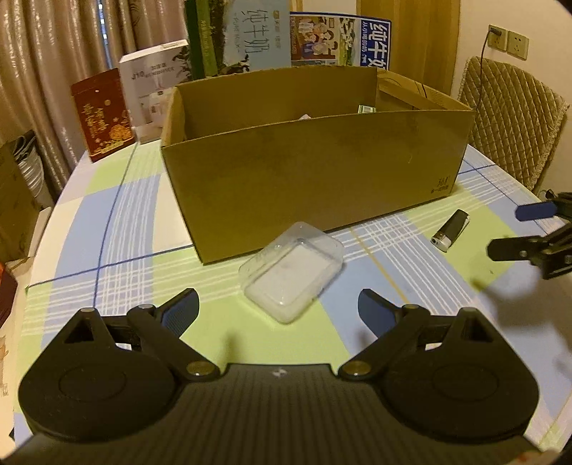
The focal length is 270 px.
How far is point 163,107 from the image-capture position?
17.62 inches

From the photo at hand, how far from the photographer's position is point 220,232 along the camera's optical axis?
0.234m

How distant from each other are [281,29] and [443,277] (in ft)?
1.675

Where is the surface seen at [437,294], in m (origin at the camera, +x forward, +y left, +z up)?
(0.215, -0.151, -0.065)

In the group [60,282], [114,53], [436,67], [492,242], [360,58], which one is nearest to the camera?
[492,242]

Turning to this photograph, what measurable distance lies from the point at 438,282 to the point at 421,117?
0.161 meters

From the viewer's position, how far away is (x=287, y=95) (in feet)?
1.221

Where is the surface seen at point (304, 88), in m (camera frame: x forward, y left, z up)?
(0.372, -0.039, 0.212)

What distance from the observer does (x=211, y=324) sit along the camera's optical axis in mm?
210

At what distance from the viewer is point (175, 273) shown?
0.823 feet

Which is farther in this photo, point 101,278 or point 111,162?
point 111,162

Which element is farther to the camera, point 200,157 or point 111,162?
point 111,162

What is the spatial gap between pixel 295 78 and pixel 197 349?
372 mm

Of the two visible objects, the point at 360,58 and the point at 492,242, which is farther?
the point at 360,58

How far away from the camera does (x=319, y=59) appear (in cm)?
52.8

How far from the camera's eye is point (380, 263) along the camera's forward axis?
0.250 metres

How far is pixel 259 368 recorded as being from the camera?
0.060 meters

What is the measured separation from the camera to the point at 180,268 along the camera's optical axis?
25.7 cm

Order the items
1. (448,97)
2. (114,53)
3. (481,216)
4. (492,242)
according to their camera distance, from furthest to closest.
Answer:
(114,53) > (481,216) > (448,97) > (492,242)

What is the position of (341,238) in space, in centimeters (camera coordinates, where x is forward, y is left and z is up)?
(27.9, -6.7, -1.3)

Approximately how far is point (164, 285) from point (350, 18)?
0.650 meters

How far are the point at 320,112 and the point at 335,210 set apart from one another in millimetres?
225

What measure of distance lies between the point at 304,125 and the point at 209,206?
0.324 feet
